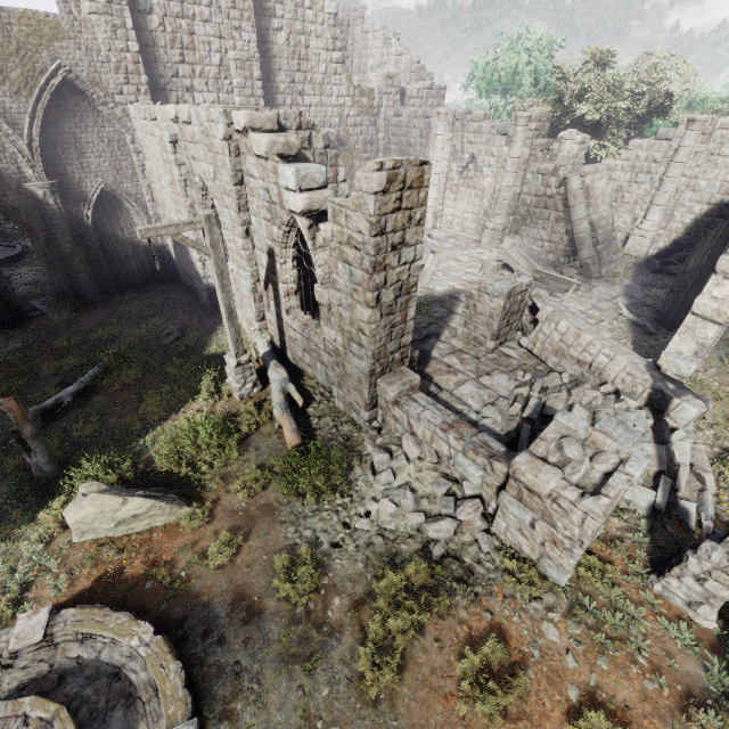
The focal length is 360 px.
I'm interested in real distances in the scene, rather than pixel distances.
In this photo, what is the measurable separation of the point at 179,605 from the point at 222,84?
20182 millimetres

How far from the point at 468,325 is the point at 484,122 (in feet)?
42.7

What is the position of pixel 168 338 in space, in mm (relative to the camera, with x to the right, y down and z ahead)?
(-6949, -906, 12891)

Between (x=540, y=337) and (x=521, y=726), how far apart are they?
871 cm

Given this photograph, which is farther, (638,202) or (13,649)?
(638,202)

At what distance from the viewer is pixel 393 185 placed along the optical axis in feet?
19.5

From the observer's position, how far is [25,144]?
42.9 feet

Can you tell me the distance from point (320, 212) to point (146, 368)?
25.1 feet

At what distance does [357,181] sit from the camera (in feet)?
19.5

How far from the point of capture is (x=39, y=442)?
701 cm

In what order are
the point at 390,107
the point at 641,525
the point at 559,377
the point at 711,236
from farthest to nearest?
the point at 390,107 > the point at 711,236 > the point at 559,377 > the point at 641,525

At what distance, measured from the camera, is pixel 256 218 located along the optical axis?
9758 millimetres

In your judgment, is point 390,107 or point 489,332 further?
point 390,107

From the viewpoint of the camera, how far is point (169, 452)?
8070 millimetres

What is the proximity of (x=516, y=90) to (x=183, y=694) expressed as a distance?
40248 millimetres

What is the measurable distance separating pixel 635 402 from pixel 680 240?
1514 centimetres

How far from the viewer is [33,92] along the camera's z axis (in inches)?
503

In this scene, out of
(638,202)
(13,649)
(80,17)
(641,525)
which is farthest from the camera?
(638,202)

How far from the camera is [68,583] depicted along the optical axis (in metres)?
6.06

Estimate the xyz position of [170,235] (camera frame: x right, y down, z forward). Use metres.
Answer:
(-3.90, -2.60, 7.32)

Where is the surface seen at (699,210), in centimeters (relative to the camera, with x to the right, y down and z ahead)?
(1572, -723, 1708)

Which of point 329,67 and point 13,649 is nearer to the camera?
point 13,649

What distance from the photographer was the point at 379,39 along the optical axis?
86.9ft
